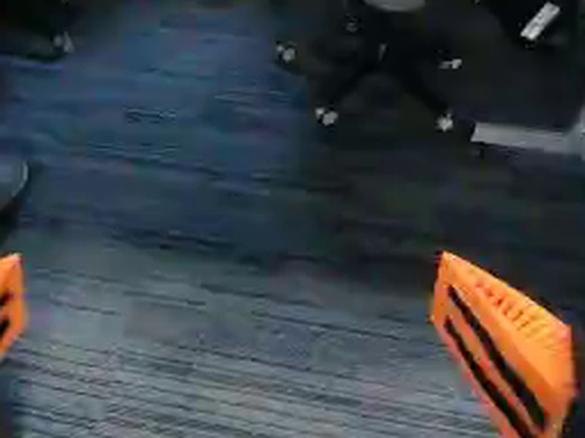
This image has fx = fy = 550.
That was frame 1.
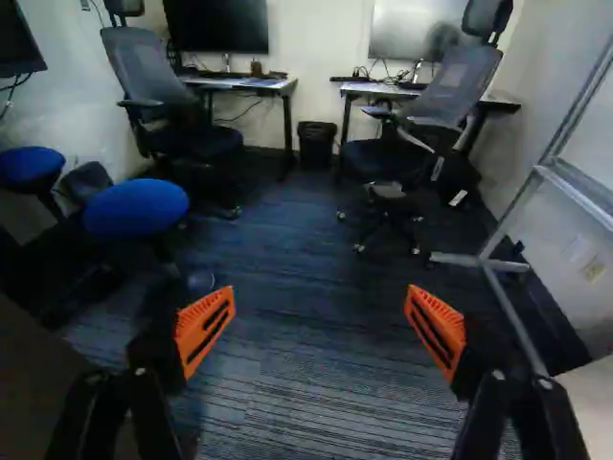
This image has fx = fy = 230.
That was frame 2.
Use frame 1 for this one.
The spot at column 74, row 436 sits 96 cm from the camera.
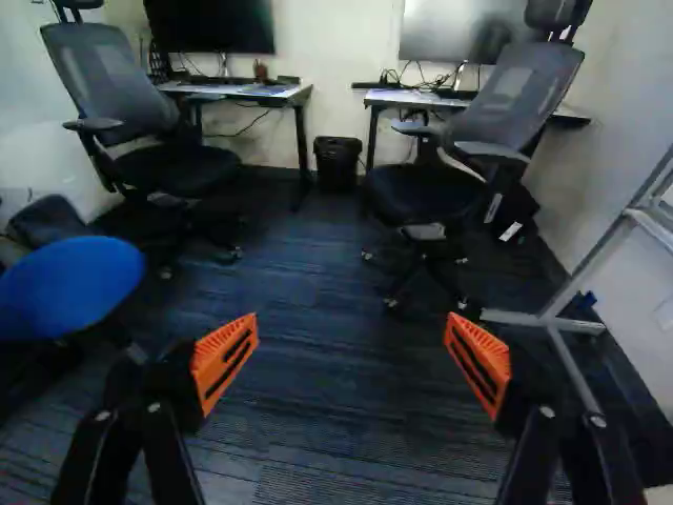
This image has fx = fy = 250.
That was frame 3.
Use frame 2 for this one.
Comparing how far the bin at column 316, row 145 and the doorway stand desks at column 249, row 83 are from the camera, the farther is the bin.
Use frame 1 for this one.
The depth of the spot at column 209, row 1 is 210 cm.
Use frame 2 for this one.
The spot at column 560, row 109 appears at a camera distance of 120 cm.
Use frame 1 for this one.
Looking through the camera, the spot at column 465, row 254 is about 137 cm away.
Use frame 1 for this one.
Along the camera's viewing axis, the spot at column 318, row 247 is 132 cm out.
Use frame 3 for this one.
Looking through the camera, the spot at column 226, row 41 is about 165 cm away.
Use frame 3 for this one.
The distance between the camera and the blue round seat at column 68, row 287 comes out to 56 cm.
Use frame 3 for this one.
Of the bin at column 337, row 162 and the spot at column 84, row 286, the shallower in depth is the spot at column 84, row 286.
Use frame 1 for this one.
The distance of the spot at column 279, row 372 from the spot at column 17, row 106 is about 109 cm.
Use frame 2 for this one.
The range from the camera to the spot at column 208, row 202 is 179 cm.
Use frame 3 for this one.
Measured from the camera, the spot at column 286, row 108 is 201 cm away.
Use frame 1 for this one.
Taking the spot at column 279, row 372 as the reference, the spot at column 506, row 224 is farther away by 35 cm.
